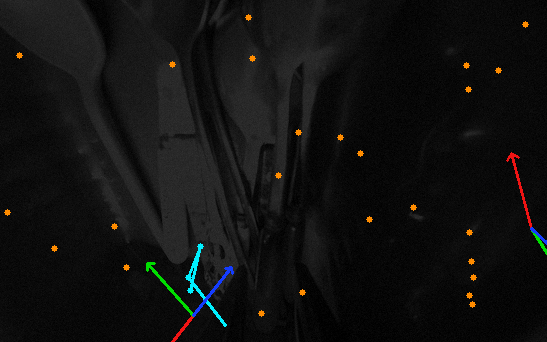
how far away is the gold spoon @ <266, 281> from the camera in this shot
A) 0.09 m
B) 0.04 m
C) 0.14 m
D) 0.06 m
A
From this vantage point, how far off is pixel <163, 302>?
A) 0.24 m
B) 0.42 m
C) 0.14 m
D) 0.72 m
C
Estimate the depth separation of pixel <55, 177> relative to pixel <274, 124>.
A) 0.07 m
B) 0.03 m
B
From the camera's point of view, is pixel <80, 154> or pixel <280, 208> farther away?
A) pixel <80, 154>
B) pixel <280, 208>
A
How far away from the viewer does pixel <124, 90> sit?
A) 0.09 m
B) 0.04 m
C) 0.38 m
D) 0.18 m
A
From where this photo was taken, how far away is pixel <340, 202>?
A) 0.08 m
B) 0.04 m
A
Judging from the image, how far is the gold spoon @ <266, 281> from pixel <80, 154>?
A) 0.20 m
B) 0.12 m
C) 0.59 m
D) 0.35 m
B
